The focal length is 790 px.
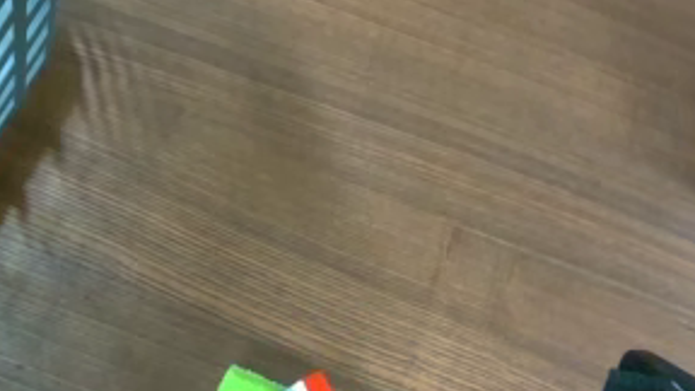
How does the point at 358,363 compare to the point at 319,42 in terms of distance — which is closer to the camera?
the point at 358,363

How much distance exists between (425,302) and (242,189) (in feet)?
0.375

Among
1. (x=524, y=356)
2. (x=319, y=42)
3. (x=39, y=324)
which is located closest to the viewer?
(x=39, y=324)

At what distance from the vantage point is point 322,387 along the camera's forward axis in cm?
35.9

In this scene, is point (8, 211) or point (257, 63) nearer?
point (8, 211)

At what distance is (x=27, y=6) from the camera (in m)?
0.305

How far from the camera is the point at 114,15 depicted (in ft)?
1.452

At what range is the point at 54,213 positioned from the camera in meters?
0.392

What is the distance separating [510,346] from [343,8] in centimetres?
21.9

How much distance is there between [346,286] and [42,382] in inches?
6.35

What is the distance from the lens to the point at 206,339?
0.394 meters

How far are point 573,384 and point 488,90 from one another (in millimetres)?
174

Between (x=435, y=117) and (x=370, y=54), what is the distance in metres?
0.054

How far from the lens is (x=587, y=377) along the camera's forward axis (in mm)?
447

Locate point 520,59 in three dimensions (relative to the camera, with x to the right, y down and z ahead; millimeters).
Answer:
(106, -87, 512)

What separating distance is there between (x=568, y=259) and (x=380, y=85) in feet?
0.472

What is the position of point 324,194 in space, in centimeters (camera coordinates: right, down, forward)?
(-1.4, -0.1, 44.1)

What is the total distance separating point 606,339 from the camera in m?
0.458

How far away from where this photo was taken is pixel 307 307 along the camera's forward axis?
415mm

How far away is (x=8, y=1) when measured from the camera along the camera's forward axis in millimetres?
275

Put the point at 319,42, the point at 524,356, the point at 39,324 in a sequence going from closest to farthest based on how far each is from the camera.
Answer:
the point at 39,324
the point at 524,356
the point at 319,42

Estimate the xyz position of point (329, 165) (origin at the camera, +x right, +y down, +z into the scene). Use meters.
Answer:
(-0.012, -0.018, 0.448)

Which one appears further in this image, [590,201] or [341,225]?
[590,201]
